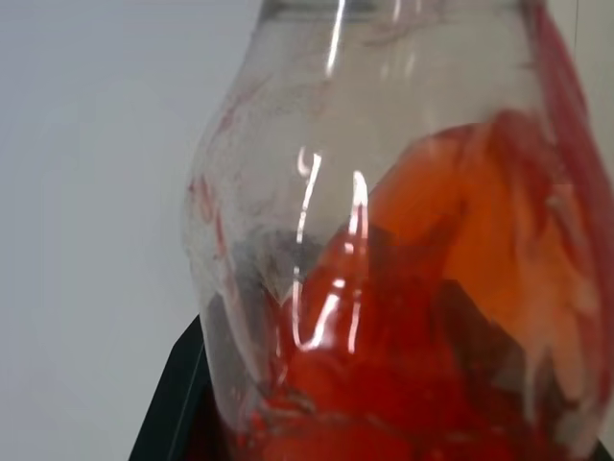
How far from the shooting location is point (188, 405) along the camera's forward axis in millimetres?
61

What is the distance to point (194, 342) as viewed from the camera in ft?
0.23

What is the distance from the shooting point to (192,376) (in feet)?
0.21

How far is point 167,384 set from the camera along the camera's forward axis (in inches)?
2.52
